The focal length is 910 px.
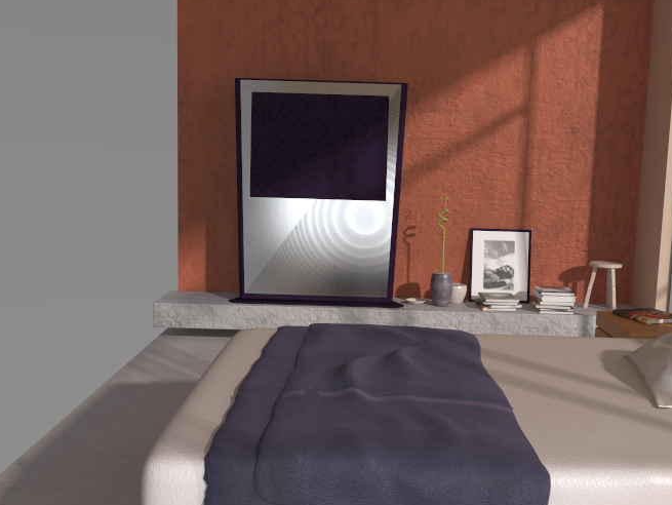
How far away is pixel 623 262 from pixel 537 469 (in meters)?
4.90

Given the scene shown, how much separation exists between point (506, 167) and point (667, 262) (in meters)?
1.37

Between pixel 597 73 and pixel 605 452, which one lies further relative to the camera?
pixel 597 73

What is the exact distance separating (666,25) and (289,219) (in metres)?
2.97

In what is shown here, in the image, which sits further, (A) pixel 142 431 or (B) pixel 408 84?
(B) pixel 408 84

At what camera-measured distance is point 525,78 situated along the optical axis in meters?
6.78

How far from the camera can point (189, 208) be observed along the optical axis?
274 inches

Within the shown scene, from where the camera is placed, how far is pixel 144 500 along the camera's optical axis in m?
2.37

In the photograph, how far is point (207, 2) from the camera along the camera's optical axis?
6799 millimetres

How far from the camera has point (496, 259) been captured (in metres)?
6.87

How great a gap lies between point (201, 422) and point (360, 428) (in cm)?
48

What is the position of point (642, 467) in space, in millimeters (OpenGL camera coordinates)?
(801, -561, -2328)

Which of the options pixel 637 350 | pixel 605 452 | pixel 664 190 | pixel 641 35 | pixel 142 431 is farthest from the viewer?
pixel 641 35

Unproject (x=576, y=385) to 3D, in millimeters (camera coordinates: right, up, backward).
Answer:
(849, -469, -3173)

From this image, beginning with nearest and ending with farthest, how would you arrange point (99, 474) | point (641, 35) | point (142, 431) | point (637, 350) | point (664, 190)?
point (637, 350), point (99, 474), point (142, 431), point (664, 190), point (641, 35)

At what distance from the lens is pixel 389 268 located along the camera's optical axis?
6.50 metres

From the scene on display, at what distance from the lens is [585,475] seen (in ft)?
7.61

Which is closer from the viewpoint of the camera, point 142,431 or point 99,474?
point 99,474

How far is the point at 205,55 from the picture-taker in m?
6.84

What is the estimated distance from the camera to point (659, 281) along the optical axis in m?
6.32

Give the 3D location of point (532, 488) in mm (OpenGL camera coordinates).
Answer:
(500, -598, -2270)

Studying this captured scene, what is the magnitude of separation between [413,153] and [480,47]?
910 millimetres

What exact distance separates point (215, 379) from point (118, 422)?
1573 millimetres
